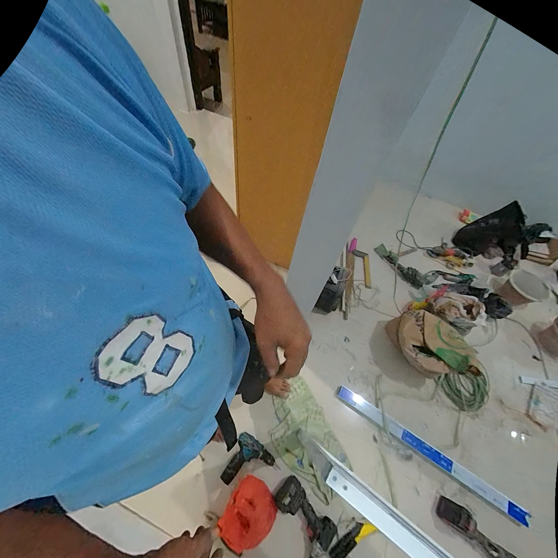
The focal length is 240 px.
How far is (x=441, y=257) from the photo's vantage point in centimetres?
174.7

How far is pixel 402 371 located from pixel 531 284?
3.527 feet

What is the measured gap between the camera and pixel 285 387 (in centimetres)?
120.2

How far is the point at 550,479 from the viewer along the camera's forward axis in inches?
41.06

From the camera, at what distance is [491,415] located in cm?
120.2

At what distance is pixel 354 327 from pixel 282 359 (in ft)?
3.944

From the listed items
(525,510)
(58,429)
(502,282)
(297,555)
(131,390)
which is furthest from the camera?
(502,282)

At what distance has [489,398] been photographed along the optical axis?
48.81 inches

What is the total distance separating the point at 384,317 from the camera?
1491 mm

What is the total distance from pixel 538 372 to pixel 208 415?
1896 mm

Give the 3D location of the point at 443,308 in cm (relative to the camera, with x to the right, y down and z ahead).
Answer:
(88.4, 15.6, 127.6)

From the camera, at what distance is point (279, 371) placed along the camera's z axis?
0.369 metres

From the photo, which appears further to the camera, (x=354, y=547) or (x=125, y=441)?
(x=354, y=547)

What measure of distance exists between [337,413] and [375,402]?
0.644 ft

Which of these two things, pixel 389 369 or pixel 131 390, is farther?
pixel 389 369

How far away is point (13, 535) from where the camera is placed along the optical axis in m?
0.260

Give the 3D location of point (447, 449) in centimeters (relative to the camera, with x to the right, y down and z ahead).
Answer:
(79.3, 80.4, 111.5)

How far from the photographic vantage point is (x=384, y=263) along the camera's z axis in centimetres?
171.6

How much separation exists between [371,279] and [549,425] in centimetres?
111.6

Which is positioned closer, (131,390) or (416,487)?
(131,390)

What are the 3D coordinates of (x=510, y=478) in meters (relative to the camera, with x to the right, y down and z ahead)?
(1.028, 0.886, 1.054)

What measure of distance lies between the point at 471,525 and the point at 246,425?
3.193ft

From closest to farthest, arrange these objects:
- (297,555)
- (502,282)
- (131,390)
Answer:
(131,390) < (297,555) < (502,282)
